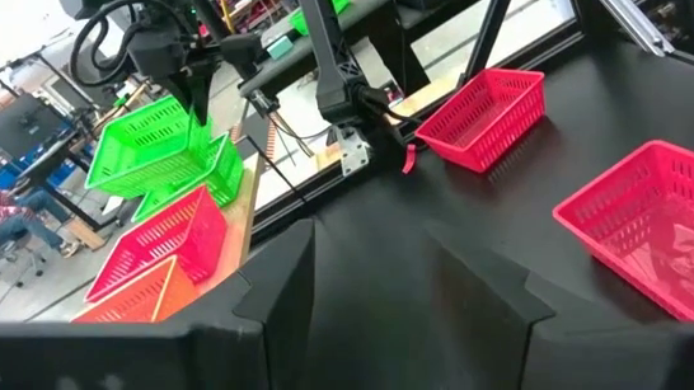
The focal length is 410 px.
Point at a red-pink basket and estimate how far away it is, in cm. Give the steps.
Position in the image: (191, 238)
Opposite edges: (94, 301), (224, 218)
Apparent span = sqrt((224 - 94)^2 + (301 - 218)^2) = 154 px
Physical span: about 16.9 cm
Depth = focal length * physical span / apparent span = 410 * 16.9 / 154 = 45.0 cm
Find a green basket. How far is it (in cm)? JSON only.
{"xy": [154, 141], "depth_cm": 66.2}
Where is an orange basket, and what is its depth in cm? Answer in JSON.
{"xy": [168, 294], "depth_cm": 36.6}
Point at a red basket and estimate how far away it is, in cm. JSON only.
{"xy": [482, 137], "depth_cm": 50.9}
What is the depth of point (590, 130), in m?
0.49
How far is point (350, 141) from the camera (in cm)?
76.9
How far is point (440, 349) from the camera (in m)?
0.40
